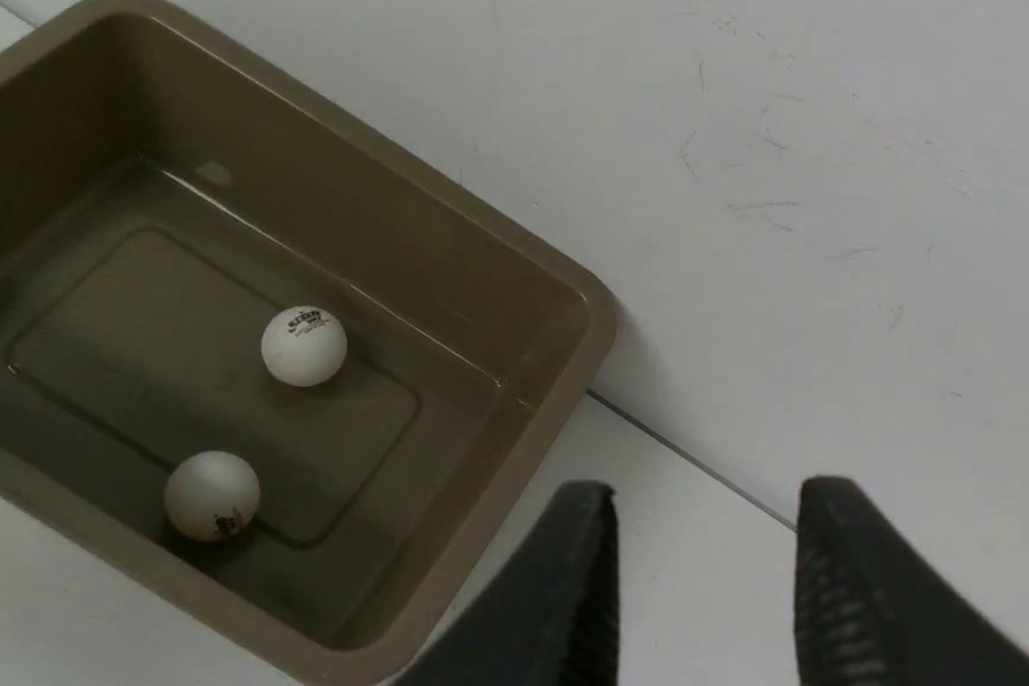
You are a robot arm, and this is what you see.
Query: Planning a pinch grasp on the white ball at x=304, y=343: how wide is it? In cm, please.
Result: 3.9 cm.
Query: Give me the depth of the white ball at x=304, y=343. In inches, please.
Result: 20.0 in.
